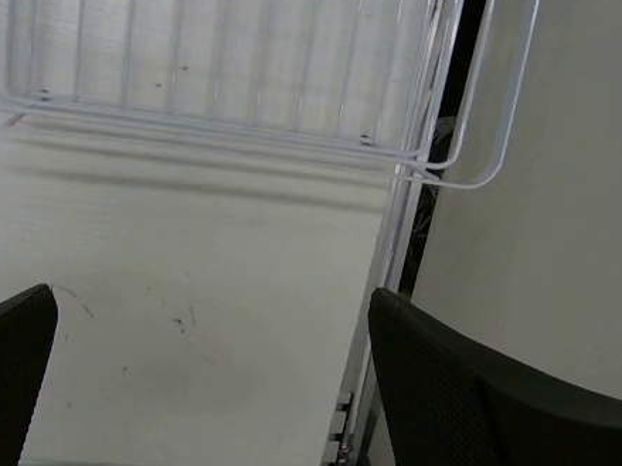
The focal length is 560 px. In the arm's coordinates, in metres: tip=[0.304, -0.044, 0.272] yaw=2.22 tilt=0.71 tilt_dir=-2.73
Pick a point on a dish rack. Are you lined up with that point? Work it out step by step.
Dish rack: at (258, 23)
Where the gripper would land if it went straight down: (158, 188)
Error right in the image ~ 0.073 m
Error up in the image ~ 0.116 m
Image right, in the arm's axes = (cos(yaw), sin(yaw)) = (cos(2.22), sin(2.22)) = (-0.605, 0.797)
Image up, in the arm's axes = (-sin(yaw), cos(yaw)) = (-0.797, -0.605)
Move = error right * image right + error up * image up = 0.073 * (-0.605, 0.797) + 0.116 * (-0.797, -0.605) = (-0.137, -0.012) m
Target = tip + move = (0.304, -0.044) + (-0.137, -0.012) = (0.167, -0.056) m
Length of the move = sqrt((-0.137)**2 + (-0.012)**2) = 0.138 m
Lined up (within 0.02 m)? 0.138 >= 0.02, so no
